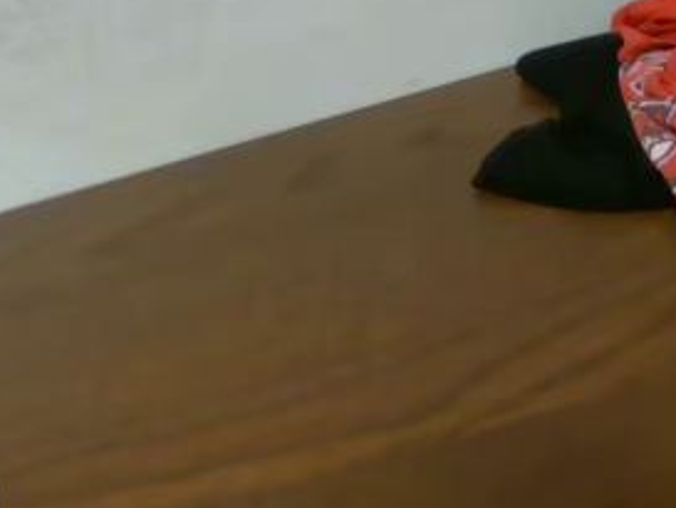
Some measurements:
How far away does the spot at pixel column 78, row 308 sit from the point where this was shot?
Around 48 cm.

Tell me: the spot at pixel column 568, row 345 or the black garment @ column 570, row 137, which is nearer the camera?
The spot at pixel column 568, row 345.

Give me the range from the camera to the spot at pixel column 555, row 395.
Around 33 cm.

